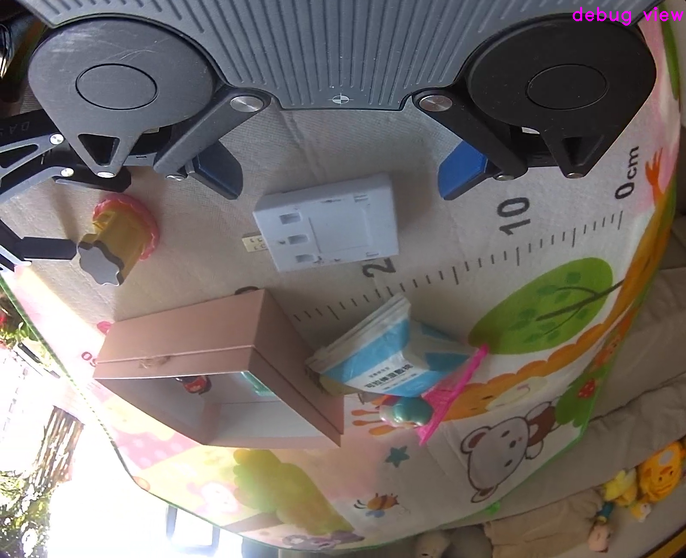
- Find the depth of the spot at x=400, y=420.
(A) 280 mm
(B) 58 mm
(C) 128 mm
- A
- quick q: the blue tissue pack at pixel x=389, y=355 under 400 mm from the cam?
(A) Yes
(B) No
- A
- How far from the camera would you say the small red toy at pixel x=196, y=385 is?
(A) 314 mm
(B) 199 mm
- A
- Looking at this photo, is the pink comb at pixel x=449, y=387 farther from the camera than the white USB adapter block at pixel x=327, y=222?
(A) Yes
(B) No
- A
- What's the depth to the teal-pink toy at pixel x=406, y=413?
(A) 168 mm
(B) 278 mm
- B
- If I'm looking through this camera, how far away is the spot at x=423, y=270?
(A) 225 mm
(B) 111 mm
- A
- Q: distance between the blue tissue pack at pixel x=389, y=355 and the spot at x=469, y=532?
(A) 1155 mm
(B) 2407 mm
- A
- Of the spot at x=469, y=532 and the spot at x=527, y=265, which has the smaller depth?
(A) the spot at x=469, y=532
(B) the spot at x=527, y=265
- B
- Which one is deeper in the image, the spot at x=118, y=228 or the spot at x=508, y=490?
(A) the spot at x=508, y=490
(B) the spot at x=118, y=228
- A
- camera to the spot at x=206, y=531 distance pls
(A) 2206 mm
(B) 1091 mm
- A
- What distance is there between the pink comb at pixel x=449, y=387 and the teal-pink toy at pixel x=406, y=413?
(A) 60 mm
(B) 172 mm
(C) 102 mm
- A
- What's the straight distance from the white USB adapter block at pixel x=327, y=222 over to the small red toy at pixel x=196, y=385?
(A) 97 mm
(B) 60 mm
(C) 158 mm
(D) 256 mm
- D
